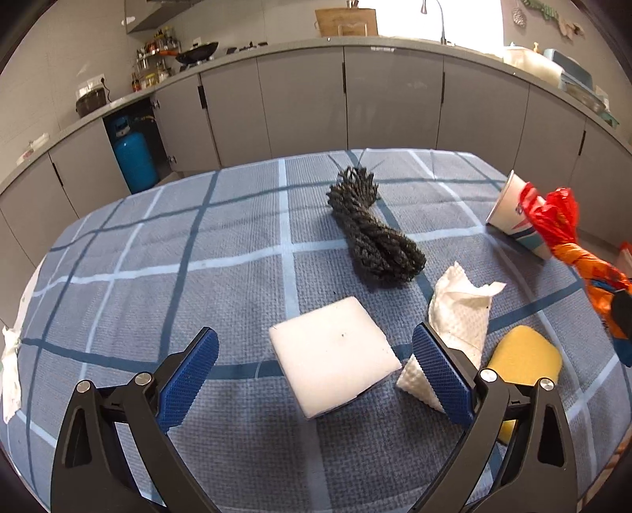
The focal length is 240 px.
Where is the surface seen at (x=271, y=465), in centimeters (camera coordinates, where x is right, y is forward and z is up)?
(-2.3, 9.6, -11.3)

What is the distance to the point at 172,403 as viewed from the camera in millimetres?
61

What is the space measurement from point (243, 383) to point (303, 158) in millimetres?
315

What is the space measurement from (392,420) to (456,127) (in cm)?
114.8

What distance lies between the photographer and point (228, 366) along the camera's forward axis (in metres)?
0.14

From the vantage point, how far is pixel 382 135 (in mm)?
995

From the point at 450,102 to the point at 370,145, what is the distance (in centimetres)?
44.9

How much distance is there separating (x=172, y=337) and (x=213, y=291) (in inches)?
2.10

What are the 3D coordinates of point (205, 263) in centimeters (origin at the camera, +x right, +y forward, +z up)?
(-10.1, 21.4, -0.4)

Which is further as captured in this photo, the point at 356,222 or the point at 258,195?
the point at 258,195

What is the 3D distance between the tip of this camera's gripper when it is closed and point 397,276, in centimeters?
7.4

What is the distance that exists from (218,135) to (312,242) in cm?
137.9

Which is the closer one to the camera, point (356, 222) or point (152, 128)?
point (356, 222)

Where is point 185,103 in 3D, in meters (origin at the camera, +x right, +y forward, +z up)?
(-0.782, 1.113, 0.949)

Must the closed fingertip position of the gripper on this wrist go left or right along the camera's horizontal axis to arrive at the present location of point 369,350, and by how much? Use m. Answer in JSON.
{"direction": "right", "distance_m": 0.029}

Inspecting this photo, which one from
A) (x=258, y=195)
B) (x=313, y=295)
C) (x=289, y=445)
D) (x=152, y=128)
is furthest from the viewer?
(x=152, y=128)

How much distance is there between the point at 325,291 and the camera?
180 millimetres

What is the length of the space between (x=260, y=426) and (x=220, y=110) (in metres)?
1.46

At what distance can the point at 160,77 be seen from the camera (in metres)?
1.11

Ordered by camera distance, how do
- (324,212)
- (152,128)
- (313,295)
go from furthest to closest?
1. (152,128)
2. (324,212)
3. (313,295)

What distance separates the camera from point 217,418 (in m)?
0.12

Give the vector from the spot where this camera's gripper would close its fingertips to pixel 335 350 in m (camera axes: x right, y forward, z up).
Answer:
(0.012, -0.011, -0.012)

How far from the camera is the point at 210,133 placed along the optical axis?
48.77 inches

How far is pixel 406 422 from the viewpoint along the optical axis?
0.11 metres

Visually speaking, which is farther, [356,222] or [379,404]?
[356,222]

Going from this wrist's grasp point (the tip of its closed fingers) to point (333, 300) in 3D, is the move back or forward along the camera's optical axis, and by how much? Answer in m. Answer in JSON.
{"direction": "forward", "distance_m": 0.044}

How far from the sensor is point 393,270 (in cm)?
16.2
